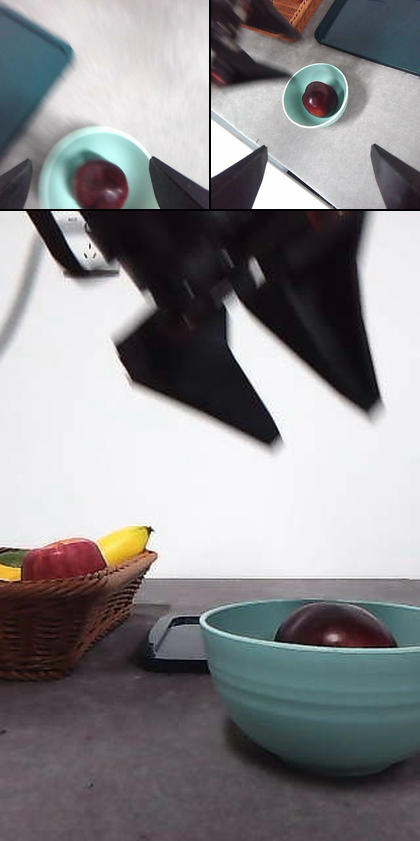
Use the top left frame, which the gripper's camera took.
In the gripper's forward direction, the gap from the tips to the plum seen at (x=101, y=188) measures 61 millimeters.
